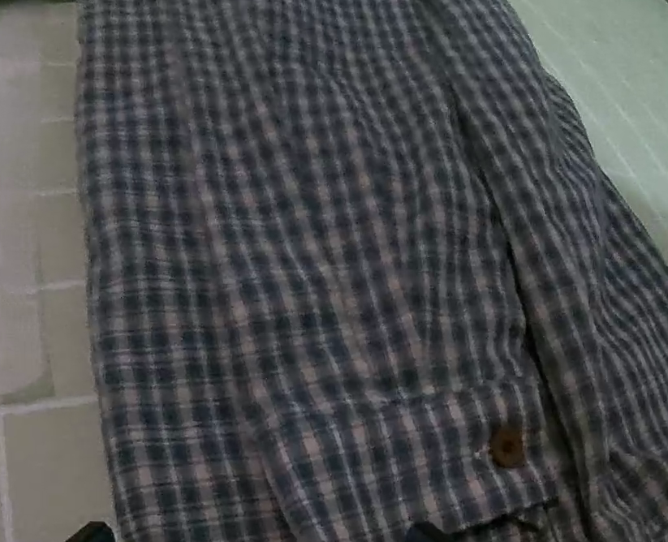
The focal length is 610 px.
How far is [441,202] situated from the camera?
0.23 metres

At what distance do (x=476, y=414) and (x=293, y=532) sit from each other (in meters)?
0.07

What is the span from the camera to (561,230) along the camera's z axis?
0.756 ft

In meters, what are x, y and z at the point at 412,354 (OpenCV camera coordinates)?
(0.026, 0.027, 0.201)

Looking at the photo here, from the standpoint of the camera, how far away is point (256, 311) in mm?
200

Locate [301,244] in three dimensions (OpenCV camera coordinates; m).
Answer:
(-0.012, -0.010, 0.224)

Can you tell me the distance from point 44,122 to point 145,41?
0.07 m

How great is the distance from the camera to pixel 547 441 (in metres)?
0.20

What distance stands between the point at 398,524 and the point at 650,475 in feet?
0.34

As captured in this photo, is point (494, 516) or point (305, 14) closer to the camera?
point (494, 516)

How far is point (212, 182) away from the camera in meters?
0.23

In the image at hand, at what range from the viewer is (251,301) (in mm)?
202

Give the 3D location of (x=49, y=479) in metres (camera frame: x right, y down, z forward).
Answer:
(-0.088, 0.062, 0.165)

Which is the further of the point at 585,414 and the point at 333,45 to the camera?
the point at 333,45

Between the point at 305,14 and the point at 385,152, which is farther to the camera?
the point at 305,14

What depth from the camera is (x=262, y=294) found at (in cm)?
20.5

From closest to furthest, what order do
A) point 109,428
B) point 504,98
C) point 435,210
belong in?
point 109,428, point 435,210, point 504,98

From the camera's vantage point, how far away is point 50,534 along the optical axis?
0.508 feet

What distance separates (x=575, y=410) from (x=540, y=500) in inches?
1.35

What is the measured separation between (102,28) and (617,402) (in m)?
0.29

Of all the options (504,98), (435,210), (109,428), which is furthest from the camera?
(504,98)

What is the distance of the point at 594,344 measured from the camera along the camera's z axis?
0.681ft

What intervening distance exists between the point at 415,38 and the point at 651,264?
164 millimetres
